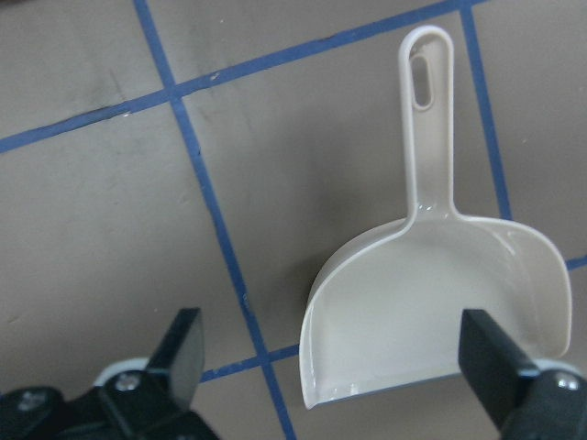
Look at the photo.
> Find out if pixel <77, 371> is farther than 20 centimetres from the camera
yes
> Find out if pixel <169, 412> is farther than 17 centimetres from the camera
no
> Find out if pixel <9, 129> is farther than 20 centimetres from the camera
yes
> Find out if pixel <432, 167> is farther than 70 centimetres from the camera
no
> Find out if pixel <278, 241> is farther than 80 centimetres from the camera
no
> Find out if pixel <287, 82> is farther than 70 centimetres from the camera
no
